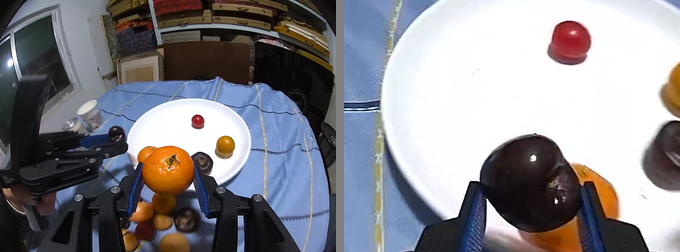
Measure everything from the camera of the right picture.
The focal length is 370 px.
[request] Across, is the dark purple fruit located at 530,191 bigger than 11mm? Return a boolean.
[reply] true
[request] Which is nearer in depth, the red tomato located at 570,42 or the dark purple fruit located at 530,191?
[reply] the dark purple fruit
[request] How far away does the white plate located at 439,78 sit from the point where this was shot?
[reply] 252mm
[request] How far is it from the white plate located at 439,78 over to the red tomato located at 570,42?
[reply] 99mm
